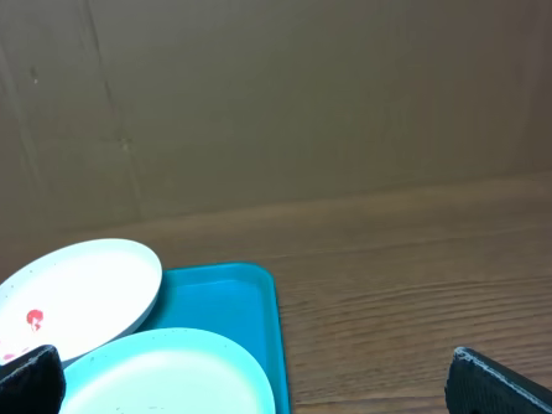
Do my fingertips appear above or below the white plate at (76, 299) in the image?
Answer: In the image, the fingertips are below the white plate at (76, 299).
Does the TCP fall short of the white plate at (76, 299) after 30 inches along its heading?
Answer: Nope.
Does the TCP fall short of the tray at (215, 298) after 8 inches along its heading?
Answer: Yep.
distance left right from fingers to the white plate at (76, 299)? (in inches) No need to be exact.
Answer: From here, 8 inches left.
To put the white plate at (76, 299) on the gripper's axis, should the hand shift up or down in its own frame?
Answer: It's down in the gripper's frame.
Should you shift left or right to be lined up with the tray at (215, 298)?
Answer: The answer is left.
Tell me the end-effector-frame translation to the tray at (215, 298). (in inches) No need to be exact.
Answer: Move 2 inches left, 7 inches down and 11 inches forward.
